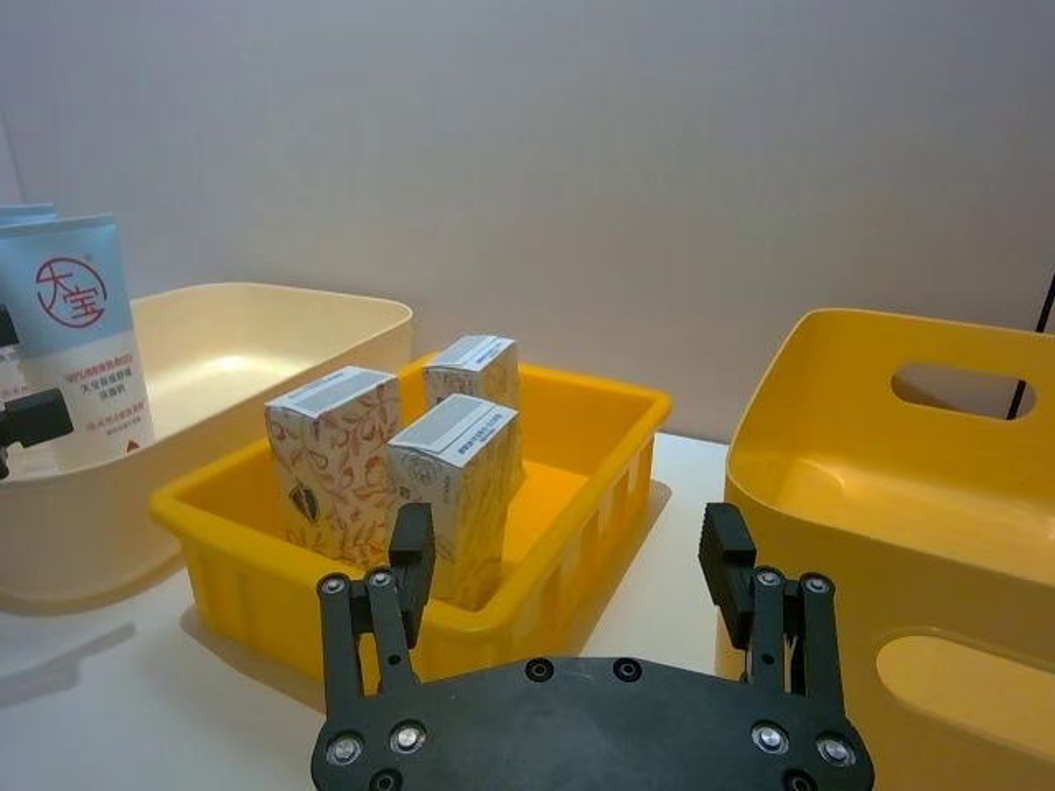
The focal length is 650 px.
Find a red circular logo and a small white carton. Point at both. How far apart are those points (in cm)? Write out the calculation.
Red circular logo: pixel (71, 289), depth: about 42.9 cm
Small white carton: pixel (452, 460), depth: about 25.7 cm
Difference across the image: about 29.3 cm
Depth difference = 42.9 - 25.7 = 17.2 cm
Total distance = sqrt(difference across the image^2 + depth difference^2) = sqrt(29.3^2 + 17.2^2) = 34.0 cm
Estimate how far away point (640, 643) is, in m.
0.31
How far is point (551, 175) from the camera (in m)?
0.49
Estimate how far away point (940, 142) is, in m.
0.39
